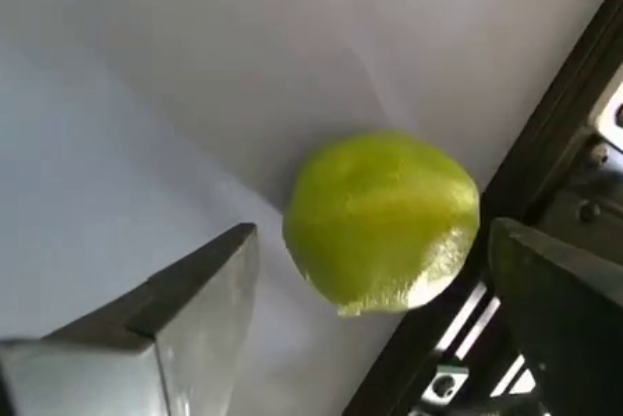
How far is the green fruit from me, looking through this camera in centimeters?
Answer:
11
